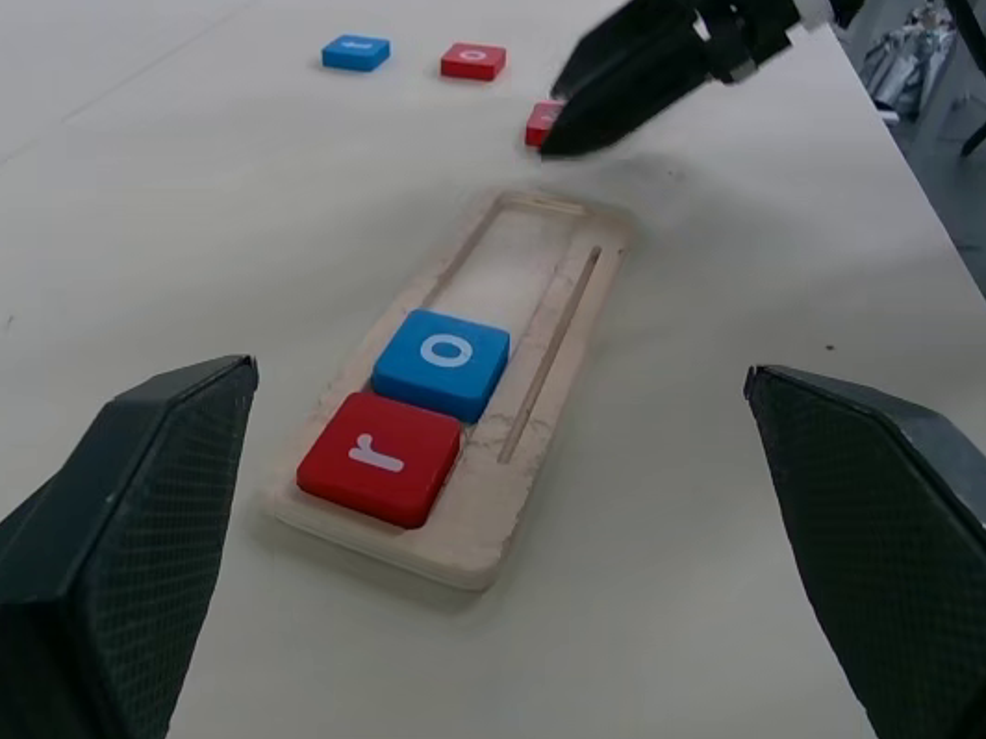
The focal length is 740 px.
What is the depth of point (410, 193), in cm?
32.9
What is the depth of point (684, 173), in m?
0.35
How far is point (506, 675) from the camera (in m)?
0.16
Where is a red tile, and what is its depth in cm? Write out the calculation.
Position in the image: (380, 462)
Edges: (321, 435), (443, 478)
Apparent span = sqrt((443 - 321)^2 + (478 - 435)^2) = 129 px
Physical span ≈ 3.4 cm
Distance = focal length * physical span / apparent span = 740 * 3.4 / 129 = 19.5 cm
